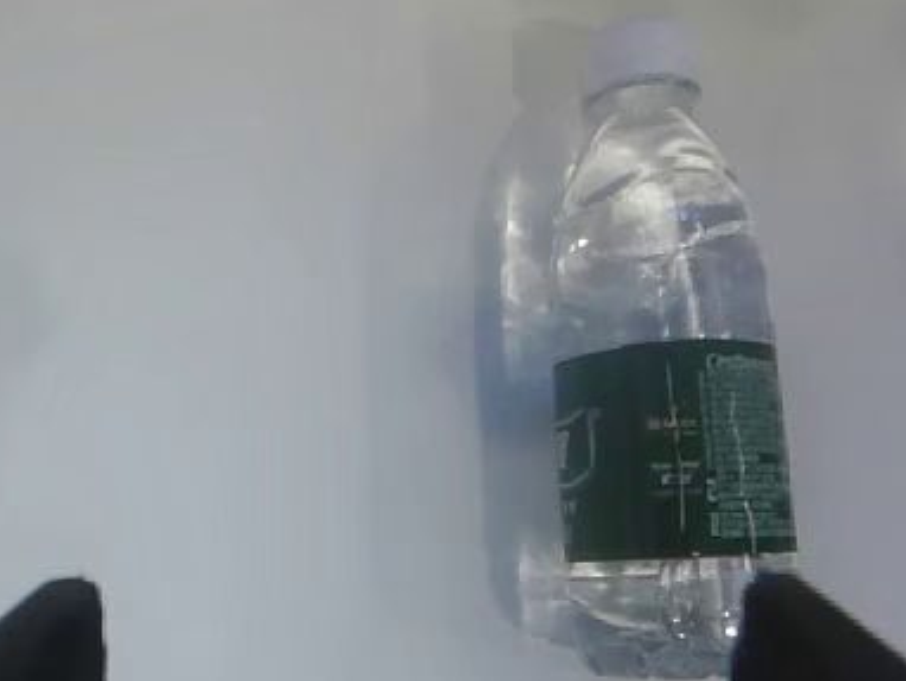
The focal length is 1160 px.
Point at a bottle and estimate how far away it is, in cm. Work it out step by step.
Pixel: (643, 309)
Opposite edges: (622, 25), (666, 676)
Apparent size = sqrt((666 - 622)**2 + (676 - 25)**2) = 652 px
Actual size ~ 17.5 cm
Distance = focal length * actual size / apparent size = 1160 * 17.5 / 652 = 31.1 cm
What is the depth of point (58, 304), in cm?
33.2
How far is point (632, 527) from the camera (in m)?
0.288
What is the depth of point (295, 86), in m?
0.354
